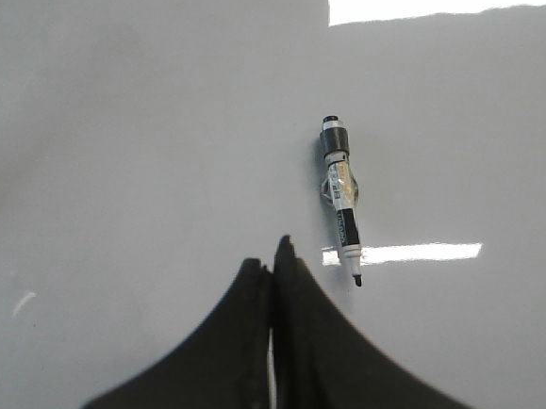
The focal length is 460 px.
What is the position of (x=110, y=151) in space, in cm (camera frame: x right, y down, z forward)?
(-14.0, -4.6, 40.0)

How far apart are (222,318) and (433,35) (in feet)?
1.28

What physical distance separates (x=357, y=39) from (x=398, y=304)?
23.2cm

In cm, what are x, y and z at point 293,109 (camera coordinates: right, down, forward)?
(1.8, -8.3, 39.9)

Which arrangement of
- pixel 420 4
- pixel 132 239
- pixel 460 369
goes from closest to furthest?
pixel 460 369 → pixel 132 239 → pixel 420 4

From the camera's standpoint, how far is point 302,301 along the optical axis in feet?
0.31

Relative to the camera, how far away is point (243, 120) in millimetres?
400

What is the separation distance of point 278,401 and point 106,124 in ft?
1.17

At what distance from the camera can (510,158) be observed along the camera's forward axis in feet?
1.25

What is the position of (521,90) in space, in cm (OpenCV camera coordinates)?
(21.1, -9.6, 39.1)

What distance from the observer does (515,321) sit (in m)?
0.35

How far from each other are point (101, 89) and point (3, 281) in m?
0.18

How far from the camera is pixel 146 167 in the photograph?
39.6 centimetres

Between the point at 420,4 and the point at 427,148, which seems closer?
the point at 427,148

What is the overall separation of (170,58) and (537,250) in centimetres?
34.6

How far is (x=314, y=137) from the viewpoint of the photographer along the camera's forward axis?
1.292ft

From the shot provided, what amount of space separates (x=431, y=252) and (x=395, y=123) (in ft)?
0.36

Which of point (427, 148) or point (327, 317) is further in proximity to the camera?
point (427, 148)

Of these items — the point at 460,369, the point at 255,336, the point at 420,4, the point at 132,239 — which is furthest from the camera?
the point at 420,4

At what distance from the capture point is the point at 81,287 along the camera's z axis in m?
0.38

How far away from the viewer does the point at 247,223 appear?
382 mm

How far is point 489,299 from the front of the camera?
1.179 feet

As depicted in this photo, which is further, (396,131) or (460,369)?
(396,131)
